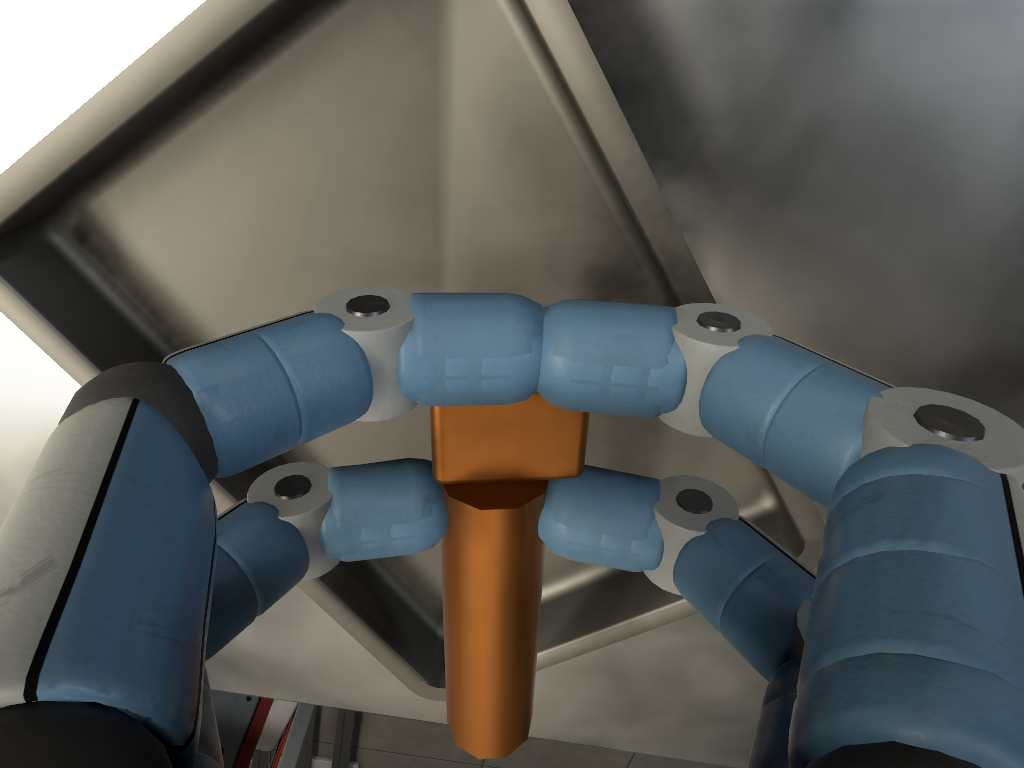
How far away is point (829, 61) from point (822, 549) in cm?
11.5

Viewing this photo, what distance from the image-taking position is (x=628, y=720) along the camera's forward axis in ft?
0.849

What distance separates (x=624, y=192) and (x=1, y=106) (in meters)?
0.142

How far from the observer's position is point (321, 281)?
0.164 meters

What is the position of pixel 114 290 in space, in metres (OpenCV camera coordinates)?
(-0.102, -0.024, 0.166)

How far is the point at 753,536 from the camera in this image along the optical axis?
0.369 feet

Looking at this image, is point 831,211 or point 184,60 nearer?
point 184,60

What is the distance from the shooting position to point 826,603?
5.9cm

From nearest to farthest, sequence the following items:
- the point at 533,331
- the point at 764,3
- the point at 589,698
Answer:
the point at 533,331
the point at 764,3
the point at 589,698

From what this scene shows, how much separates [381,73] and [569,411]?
84 millimetres

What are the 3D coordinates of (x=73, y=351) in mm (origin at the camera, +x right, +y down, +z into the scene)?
(-102, -8, 151)

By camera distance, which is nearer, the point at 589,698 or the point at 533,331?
the point at 533,331

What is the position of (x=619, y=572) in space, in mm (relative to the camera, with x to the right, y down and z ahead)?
(34, 60, 209)

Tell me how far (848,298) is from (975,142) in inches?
1.66

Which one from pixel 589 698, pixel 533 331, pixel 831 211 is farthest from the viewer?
pixel 589 698

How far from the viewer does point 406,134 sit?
14.6cm

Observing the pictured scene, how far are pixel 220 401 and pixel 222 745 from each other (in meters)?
0.629

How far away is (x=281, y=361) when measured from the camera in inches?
3.46

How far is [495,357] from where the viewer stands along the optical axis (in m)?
0.098

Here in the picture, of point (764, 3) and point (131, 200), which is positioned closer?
point (764, 3)

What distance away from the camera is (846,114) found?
0.144 meters

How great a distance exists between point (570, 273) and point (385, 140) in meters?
0.053

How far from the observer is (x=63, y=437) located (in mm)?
69
